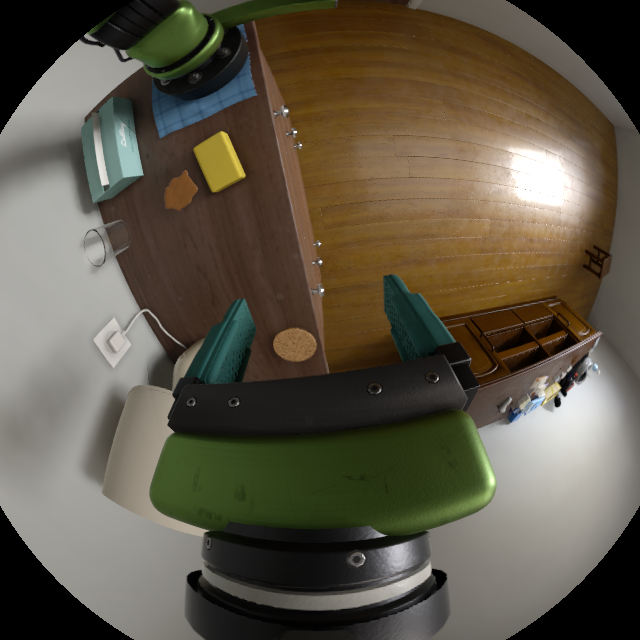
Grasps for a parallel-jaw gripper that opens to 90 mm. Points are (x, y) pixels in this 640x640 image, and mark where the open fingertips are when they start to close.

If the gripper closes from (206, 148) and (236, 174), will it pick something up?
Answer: No

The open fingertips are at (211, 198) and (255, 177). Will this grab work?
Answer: No

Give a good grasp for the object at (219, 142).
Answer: [[201, 172], [244, 152]]

